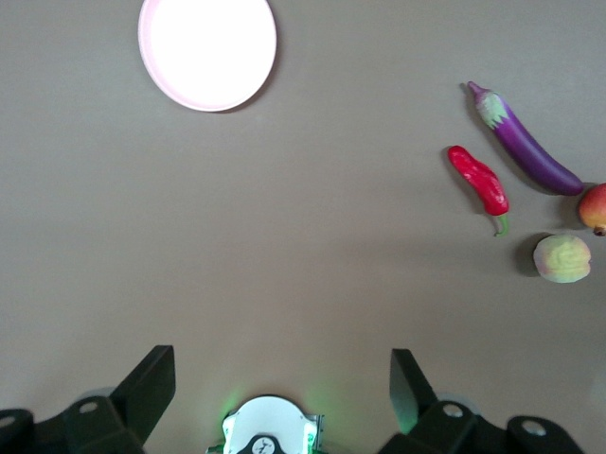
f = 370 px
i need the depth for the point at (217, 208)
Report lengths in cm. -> 62.1 cm
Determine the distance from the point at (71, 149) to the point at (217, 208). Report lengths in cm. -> 25.6 cm
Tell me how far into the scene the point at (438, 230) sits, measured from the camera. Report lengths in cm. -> 62.2 cm
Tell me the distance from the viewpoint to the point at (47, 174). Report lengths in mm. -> 612 mm
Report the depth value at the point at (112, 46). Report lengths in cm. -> 55.4 cm
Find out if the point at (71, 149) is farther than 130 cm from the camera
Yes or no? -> No
